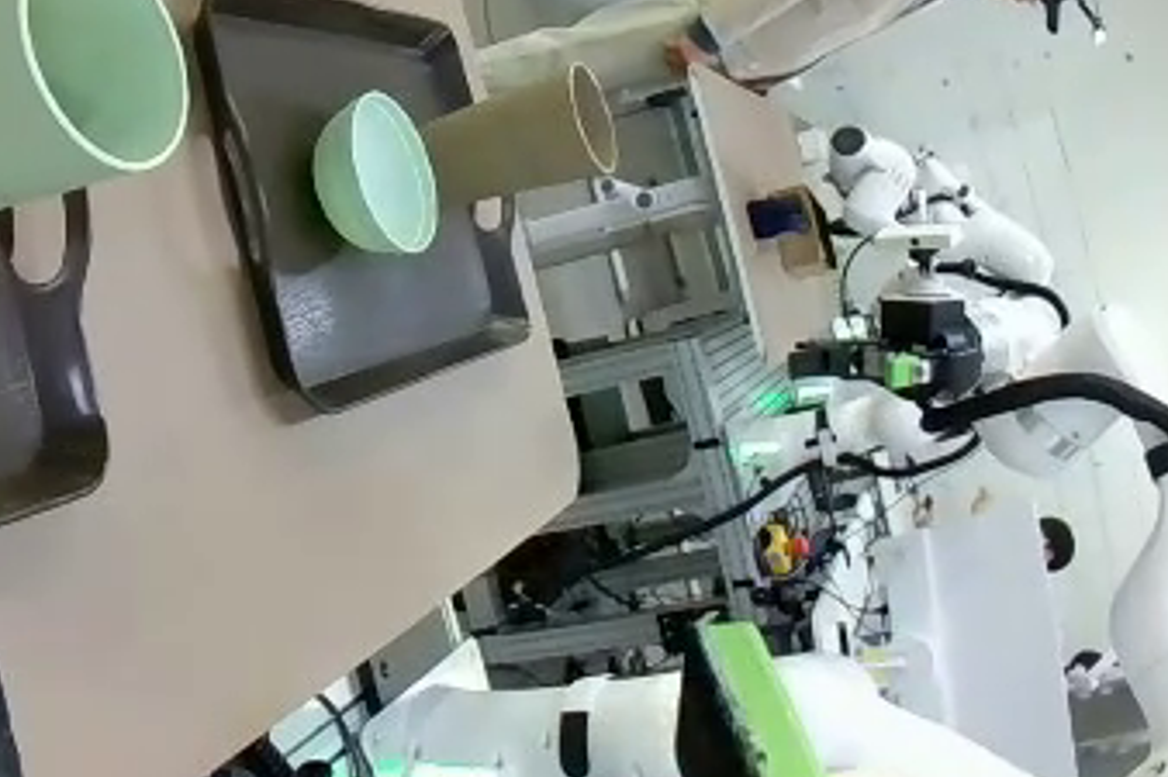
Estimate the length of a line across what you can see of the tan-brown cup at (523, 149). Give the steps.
Real span ≈ 7.1 cm
Edge pixels: (508, 91), (532, 184)
Span in the image = √((532 − 508)² + (184 − 91)²) = 96 px
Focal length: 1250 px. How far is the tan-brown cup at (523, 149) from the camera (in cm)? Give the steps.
Distance from the camera = focal length × real span ÷ span in the image = 1250 × 7.1 ÷ 96 = 92.4 cm
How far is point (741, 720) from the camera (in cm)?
11.6
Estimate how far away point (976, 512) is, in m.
2.506
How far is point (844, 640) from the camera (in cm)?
247.3
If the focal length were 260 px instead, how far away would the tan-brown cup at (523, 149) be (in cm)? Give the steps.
Distance from the camera = focal length × real span ÷ span in the image = 260 × 7.1 ÷ 96 = 19.2 cm
